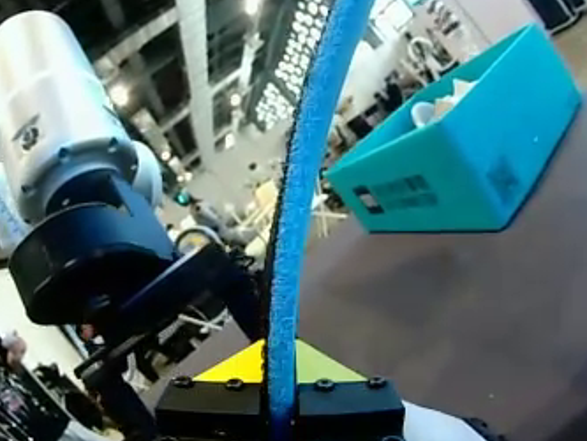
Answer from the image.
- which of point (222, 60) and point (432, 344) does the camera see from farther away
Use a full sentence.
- For point (222, 60) versus point (432, 344), the deeper object is point (222, 60).
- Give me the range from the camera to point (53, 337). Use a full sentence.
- Point (53, 337) sits 381.1 cm from the camera.
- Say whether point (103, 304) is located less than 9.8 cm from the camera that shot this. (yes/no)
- no
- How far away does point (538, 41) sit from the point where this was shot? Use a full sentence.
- Point (538, 41) is at a depth of 39.8 cm.
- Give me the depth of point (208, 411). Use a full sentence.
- From where the picture was taken, point (208, 411) is about 7.1 cm away.
